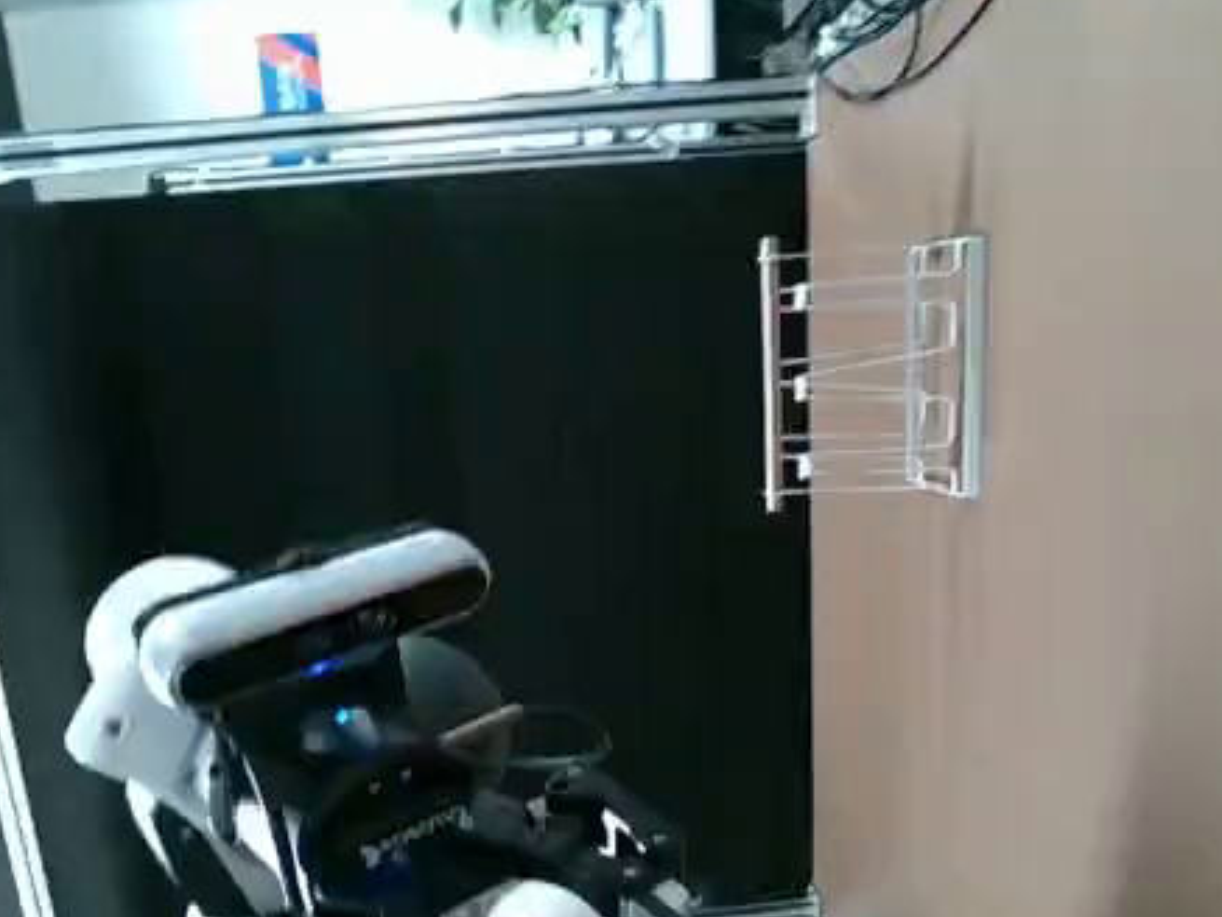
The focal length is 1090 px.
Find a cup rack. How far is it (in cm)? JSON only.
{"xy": [871, 348], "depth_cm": 121.1}
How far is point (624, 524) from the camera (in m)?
1.52
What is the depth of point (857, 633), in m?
1.36
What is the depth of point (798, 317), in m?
1.40
